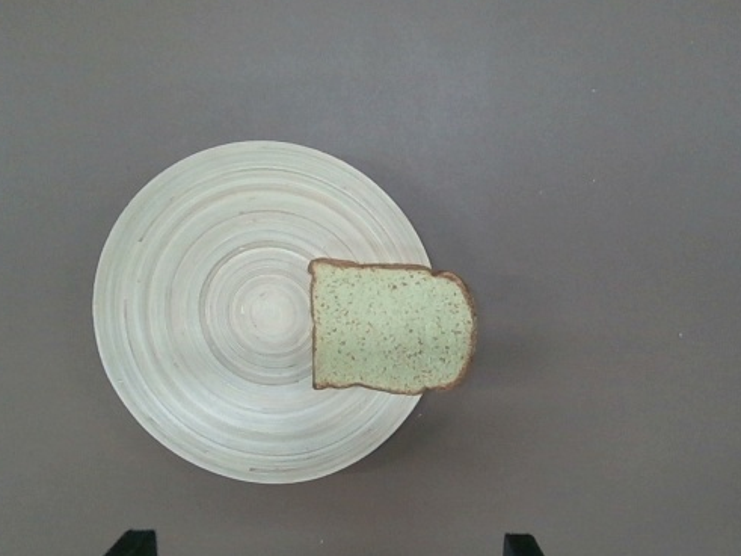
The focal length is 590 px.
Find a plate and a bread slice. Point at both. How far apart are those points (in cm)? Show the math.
Plate: pixel (202, 313), depth ~ 53.0 cm
Bread slice: pixel (393, 325), depth ~ 49.0 cm
Difference across the image ~ 17.1 cm
Depth difference = 53.0 - 49.0 = 4.0 cm
Distance = sqrt(difference across the image**2 + depth difference**2) = sqrt(17.1**2 + 4.0**2) = 17.6 cm
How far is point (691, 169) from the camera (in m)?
0.514
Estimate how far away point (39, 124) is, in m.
0.510
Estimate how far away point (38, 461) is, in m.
0.571
